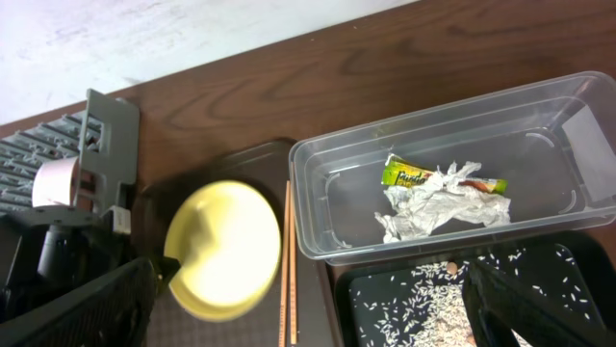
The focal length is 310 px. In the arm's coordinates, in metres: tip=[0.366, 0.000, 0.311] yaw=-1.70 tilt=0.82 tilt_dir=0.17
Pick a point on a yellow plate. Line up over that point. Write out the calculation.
Yellow plate: pixel (223, 236)
Where the gripper would land: (385, 285)
Error right in the picture ≈ -0.224 m
Error up in the picture ≈ 0.067 m
Picture right, in the arm's axes = (cos(yaw), sin(yaw)) = (cos(-1.70), sin(-1.70)) = (-0.129, -0.992)
Picture up, in the arm's axes = (-sin(yaw), cos(yaw)) = (0.992, -0.129)
Move = error right × picture right + error up × picture up = -0.224 × (-0.129, -0.992) + 0.067 × (0.992, -0.129) = (0.095, 0.214) m
Target = tip + move = (0.366, 0.000) + (0.095, 0.214) = (0.461, 0.214) m
Distance to move = √(0.095² + 0.214²) = 0.234 m
Already lined up (within 0.02 m)? 0.234 ≥ 0.02, so no
